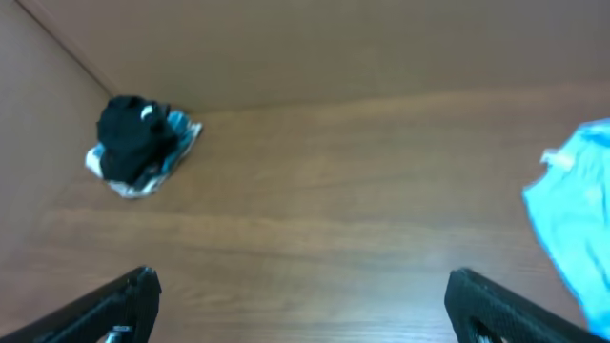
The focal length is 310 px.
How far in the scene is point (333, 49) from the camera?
72.0cm

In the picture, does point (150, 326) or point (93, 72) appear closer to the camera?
point (150, 326)

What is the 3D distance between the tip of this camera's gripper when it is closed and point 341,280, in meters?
0.457

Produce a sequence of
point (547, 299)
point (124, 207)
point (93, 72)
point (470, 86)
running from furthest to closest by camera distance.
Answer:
point (93, 72) > point (124, 207) > point (470, 86) > point (547, 299)

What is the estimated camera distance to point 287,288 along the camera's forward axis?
0.541 meters

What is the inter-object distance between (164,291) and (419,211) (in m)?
0.515

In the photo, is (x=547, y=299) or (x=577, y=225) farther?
(x=577, y=225)

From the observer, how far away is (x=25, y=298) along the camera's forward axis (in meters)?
0.698

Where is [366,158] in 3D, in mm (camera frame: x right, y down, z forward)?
(141, -25, 679)

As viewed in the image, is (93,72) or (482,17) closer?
(482,17)

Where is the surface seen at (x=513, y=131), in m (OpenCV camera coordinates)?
(0.422, -0.077, 0.613)

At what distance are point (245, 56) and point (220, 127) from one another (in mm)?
227

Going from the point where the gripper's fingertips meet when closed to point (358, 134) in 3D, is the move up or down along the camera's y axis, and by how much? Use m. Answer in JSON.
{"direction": "up", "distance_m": 0.118}

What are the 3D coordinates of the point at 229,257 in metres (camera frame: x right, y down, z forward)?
(-0.145, 0.174, 0.614)

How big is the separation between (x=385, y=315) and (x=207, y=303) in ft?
1.038

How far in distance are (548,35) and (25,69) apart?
1.290 metres

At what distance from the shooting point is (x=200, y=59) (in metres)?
0.828

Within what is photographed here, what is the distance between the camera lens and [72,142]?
980 millimetres

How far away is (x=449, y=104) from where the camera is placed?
712 millimetres

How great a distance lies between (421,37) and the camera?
0.654 meters

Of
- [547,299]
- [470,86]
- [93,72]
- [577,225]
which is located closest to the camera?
[547,299]

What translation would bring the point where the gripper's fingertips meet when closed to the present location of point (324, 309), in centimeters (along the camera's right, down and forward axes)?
(3.6, 19.0, 40.4)

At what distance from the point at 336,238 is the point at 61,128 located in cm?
93.1

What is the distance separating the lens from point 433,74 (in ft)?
2.350

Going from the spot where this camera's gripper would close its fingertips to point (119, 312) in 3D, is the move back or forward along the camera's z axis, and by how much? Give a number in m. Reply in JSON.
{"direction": "back", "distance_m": 0.020}

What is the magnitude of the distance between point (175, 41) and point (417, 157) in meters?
0.664

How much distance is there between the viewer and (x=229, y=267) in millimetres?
601
